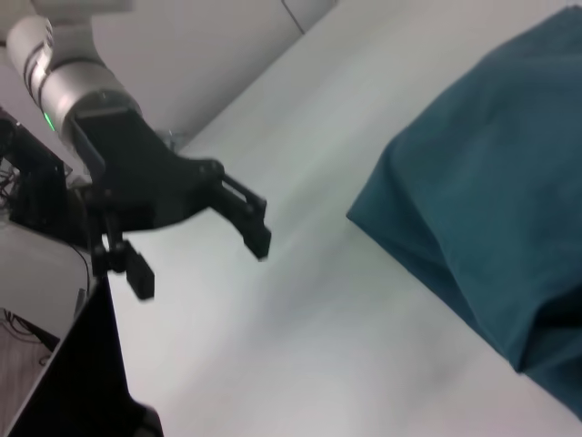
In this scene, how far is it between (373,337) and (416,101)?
0.252 meters

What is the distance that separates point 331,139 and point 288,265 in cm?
16.2

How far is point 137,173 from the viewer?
1.118 ft

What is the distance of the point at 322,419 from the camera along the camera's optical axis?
0.345 metres

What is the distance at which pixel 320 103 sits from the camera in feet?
2.109

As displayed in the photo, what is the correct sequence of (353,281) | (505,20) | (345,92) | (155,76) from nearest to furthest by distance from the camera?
(353,281)
(505,20)
(345,92)
(155,76)

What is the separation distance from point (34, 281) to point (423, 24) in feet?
6.173

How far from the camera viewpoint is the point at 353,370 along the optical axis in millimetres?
356

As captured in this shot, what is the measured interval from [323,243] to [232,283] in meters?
0.101

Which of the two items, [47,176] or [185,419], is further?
[47,176]

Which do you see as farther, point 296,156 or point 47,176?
point 47,176

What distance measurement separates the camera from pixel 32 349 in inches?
104.94

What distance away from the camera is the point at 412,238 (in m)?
0.392

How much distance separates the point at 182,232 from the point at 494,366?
0.421m

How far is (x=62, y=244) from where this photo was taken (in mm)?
2033

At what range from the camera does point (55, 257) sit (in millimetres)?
2047

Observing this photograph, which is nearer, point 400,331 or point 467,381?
point 467,381

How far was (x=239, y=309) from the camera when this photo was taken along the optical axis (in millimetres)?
475

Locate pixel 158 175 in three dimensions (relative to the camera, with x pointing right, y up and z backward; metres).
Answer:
(-0.086, 0.028, -0.342)

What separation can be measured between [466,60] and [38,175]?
1.638 meters

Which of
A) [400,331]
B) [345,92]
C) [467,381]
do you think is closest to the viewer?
[467,381]

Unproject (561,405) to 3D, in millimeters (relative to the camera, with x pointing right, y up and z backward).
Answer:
(127, -89, -267)

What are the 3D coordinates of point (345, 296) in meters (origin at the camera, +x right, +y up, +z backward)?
(0.036, -0.056, -0.406)
